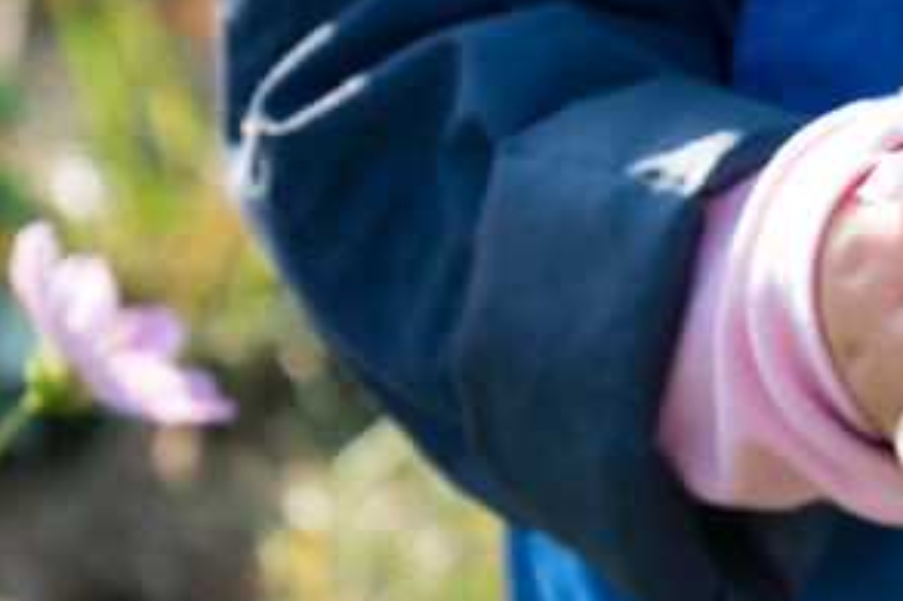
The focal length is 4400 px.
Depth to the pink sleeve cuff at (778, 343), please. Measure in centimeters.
Roughly 80.0 cm.

